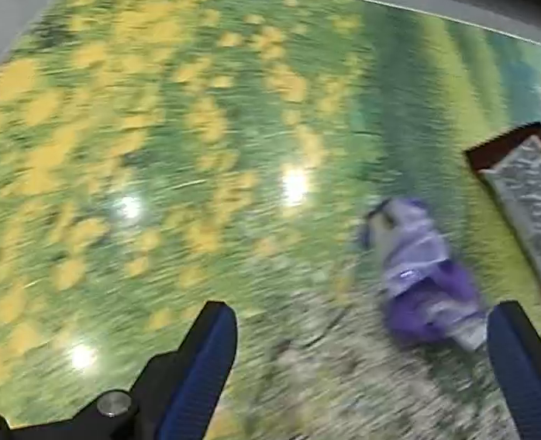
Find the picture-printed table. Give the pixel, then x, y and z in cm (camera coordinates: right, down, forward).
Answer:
[98,142], at (-8.6, -3.6, 22.3)

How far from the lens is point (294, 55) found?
0.919ft

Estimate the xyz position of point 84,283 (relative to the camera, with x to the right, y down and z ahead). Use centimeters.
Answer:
(-7.5, 2.6, 17.8)

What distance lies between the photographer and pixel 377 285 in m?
0.190

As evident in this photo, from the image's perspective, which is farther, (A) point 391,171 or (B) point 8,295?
(A) point 391,171

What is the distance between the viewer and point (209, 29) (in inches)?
11.39

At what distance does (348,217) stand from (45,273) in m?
0.133

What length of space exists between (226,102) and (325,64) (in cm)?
7.2

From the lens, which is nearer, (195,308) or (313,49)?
(195,308)

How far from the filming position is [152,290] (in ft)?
0.592

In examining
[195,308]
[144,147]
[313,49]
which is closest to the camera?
[195,308]

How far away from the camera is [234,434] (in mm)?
151

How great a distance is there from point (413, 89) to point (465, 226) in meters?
0.103

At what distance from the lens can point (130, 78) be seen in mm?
254

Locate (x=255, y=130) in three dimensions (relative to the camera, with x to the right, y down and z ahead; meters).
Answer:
(-0.008, -0.044, 0.238)

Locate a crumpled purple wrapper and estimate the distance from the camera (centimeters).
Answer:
[426, 281], 15.9 centimeters

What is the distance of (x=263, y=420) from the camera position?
0.506ft

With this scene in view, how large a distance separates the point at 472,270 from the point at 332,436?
9.8 centimetres

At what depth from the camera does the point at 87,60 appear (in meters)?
0.260
